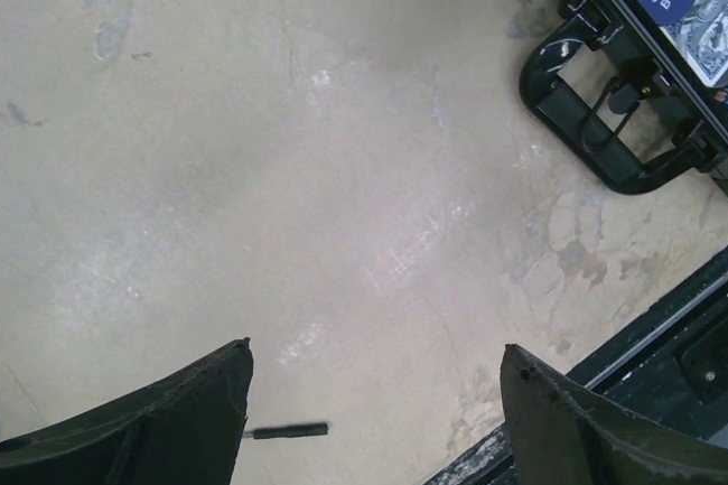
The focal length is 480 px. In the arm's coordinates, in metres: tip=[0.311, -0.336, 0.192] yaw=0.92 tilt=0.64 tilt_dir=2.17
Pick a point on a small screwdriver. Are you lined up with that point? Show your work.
Small screwdriver: pixel (301, 430)
Going straight down, the gripper lands at: (324, 245)
Gap right in the picture ≈ -0.020 m
Gap up in the picture ≈ -0.136 m
Picture right, in the arm's axes = (cos(yaw), sin(yaw)) = (cos(0.92), sin(0.92)) = (0.606, 0.796)
Picture up, in the arm's axes = (-sin(yaw), cos(yaw)) = (-0.796, 0.606)
Move = gap right × picture right + gap up × picture up = -0.020 × (0.606, 0.796) + (-0.136) × (-0.796, 0.606) = (0.096, -0.098) m
Target = tip + move = (0.311, -0.336) + (0.096, -0.098) = (0.407, -0.434) m
Length of the move = √(0.096² + (-0.098)²) = 0.137 m
Lined up (within 0.02 m)? 0.137 ≥ 0.02, so no
